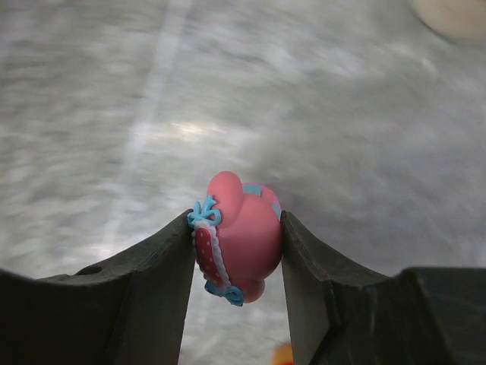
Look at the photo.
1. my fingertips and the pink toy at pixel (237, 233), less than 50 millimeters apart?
Yep.
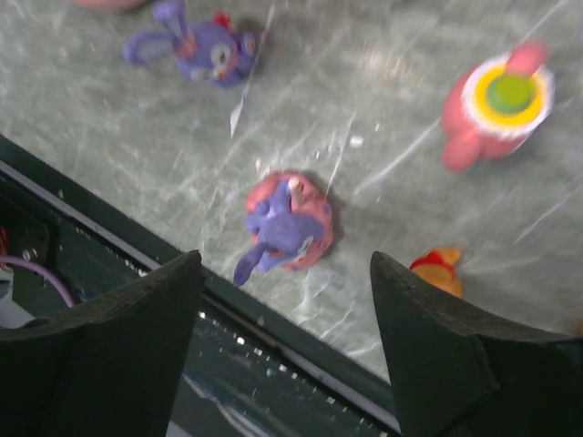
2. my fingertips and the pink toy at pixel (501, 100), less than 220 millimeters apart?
Yep.
